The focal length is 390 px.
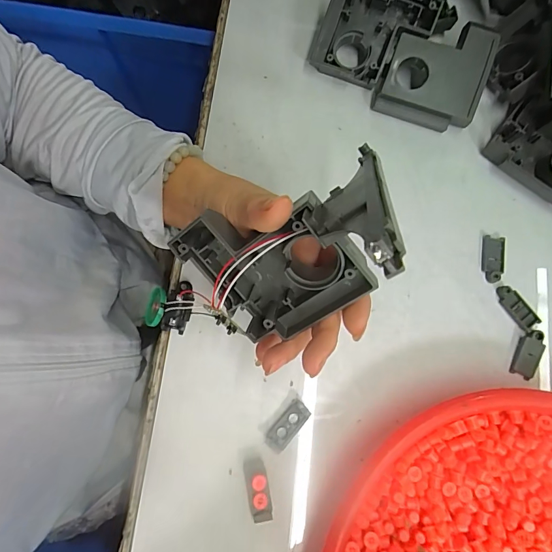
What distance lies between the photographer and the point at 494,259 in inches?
11.77

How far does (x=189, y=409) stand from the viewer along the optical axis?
0.273 meters

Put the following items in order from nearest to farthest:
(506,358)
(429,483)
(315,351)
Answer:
(315,351) < (429,483) < (506,358)

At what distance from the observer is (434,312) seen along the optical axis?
29.3cm

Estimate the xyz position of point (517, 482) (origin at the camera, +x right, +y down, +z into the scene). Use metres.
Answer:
(0.151, 0.128, 0.260)

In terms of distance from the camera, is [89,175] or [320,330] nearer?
[320,330]

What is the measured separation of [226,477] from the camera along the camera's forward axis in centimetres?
27.0

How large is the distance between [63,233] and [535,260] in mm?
346

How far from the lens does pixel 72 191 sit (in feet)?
1.013

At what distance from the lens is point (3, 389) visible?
18.1 cm

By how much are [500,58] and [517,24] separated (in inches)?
0.99

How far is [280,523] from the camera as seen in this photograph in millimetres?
266

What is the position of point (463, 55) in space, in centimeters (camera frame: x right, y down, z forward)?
(14.1, -16.7, 28.3)

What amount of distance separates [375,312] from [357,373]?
46 mm

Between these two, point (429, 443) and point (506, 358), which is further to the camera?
point (506, 358)

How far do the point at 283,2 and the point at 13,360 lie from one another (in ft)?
1.313

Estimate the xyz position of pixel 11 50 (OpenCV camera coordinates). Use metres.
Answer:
(-0.194, -0.166, 0.265)

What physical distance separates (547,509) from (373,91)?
0.311m

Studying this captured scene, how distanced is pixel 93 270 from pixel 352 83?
258 millimetres

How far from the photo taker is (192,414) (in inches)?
10.74

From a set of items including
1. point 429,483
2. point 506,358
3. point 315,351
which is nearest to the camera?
point 315,351

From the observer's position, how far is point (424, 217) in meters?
0.299

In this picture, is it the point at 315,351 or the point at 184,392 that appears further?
the point at 184,392
